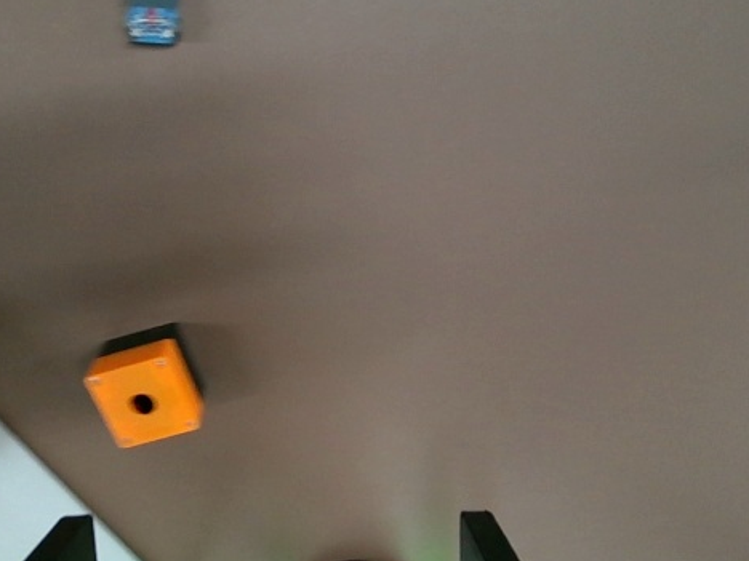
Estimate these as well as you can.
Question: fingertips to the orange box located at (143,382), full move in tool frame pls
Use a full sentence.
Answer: You'd move 0.135 m to the left, 0.055 m down and 0.357 m forward.

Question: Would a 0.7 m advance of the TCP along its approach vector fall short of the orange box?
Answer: No

